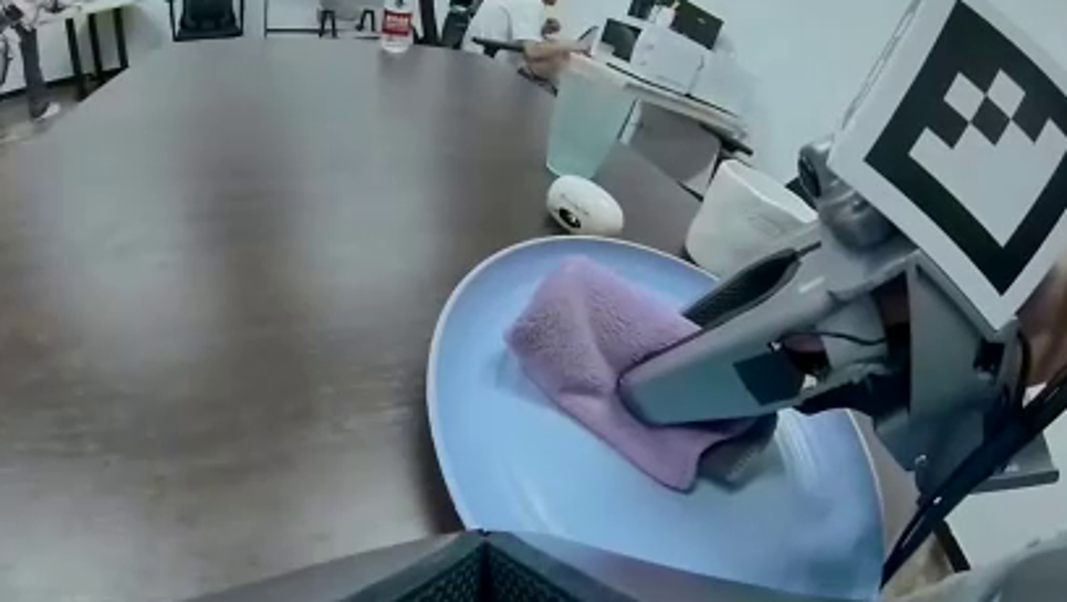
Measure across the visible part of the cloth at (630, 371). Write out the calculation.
True size ≈ 6.8 cm
Opposite edges: (588, 428), (677, 311)
Size in pixels = √((677 - 588)² + (428 - 311)²) = 147 px
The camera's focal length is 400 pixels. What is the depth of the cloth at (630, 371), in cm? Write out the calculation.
Depth = focal length · true size / size in pixels = 400 · 6.8 / 147 = 18.5 cm
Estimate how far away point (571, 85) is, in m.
0.345
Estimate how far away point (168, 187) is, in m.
0.255
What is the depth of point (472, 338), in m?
0.183
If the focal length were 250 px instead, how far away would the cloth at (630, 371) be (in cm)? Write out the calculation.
Depth = focal length · true size / size in pixels = 250 · 6.8 / 147 = 11.6 cm
